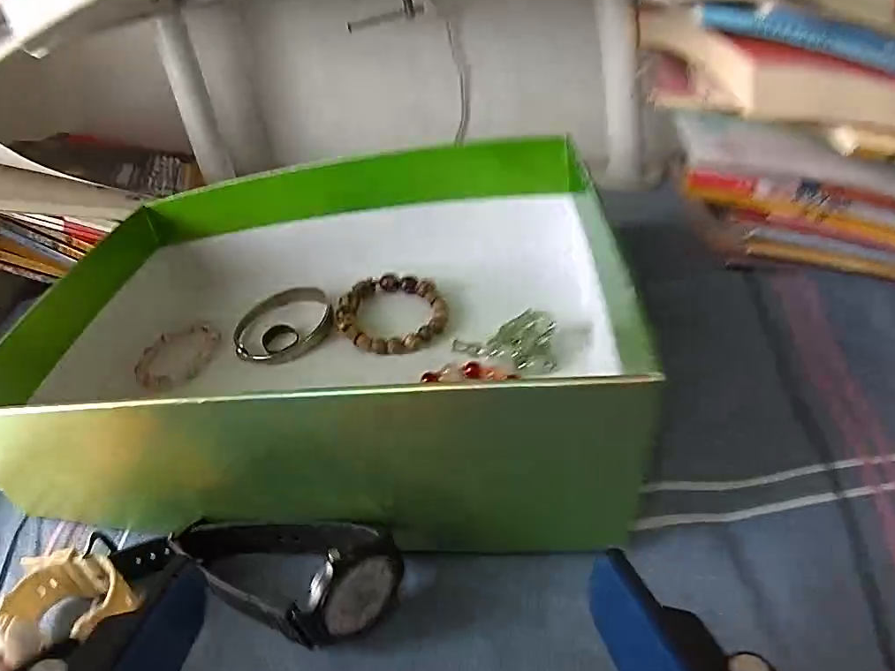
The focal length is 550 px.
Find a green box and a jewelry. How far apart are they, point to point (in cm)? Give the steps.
Green box: pixel (519, 465), depth ≈ 13.7 cm
Jewelry: pixel (346, 314), depth ≈ 27.7 cm
Gap in the image plane ≈ 8.6 cm
Depth gap = 27.7 − 13.7 = 14.0 cm
Total distance = √(gap in the image plane² + depth gap²) = √(8.6² + 14.0²) = 16.4 cm
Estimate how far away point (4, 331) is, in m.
0.401
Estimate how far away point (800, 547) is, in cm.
14.3
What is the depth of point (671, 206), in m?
0.313
